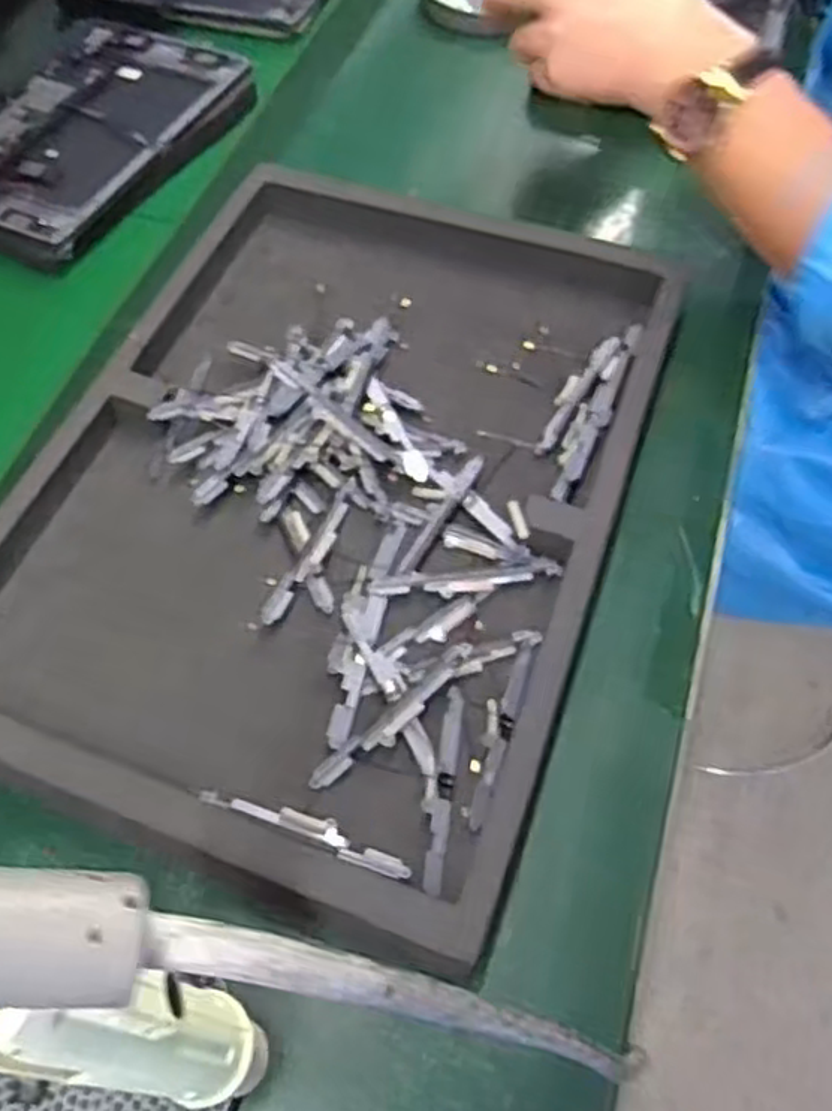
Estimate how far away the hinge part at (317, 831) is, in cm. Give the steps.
Edge pixels: (201, 791), (411, 879)
Actual span ≈ 9.9 cm
Span in the image = √((411 − 201)² + (879 − 791)²) = 228 px
Focal length ≈ 920 px
Depth = focal length × actual span / span in the image = 920 × 9.9 / 228 = 39.9 cm
